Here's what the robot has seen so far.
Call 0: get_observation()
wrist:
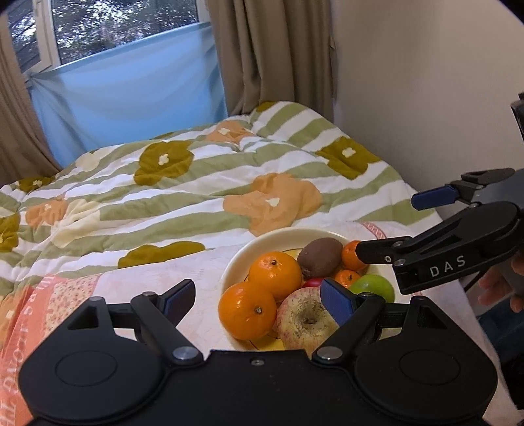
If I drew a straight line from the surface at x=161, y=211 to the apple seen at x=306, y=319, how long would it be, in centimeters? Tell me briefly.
Approximately 62.7 cm.
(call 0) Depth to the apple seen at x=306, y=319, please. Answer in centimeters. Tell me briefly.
Maybe 20.7 cm.
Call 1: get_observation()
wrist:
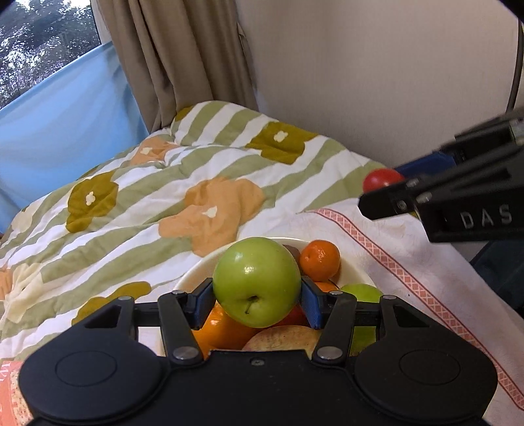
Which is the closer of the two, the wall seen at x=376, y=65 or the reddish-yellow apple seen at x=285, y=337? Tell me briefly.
the reddish-yellow apple
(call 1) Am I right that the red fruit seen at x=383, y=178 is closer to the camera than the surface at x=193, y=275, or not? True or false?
true
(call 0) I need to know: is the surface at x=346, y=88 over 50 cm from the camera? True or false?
true
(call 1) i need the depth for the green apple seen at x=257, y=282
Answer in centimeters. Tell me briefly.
Its depth is about 12.1 cm.
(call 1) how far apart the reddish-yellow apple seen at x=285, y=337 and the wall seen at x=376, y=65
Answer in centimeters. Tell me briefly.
Estimated: 83.5 cm.
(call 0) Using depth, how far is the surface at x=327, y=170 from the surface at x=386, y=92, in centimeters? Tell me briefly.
About 52.7 cm.
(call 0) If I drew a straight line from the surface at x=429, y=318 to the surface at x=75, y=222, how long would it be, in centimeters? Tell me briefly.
Looks like 95.7 cm.
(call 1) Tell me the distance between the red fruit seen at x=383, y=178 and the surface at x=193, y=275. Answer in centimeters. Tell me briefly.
~18.8 cm
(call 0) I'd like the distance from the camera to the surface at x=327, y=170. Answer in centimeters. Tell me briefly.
Roughly 76.3 cm from the viewpoint.
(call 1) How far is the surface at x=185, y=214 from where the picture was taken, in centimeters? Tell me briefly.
The depth is 62.4 cm.
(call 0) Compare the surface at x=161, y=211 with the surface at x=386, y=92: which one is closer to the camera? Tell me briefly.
That's the surface at x=161, y=211.
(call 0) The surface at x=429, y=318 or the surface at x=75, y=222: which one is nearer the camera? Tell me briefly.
The surface at x=429, y=318 is nearer the lens.
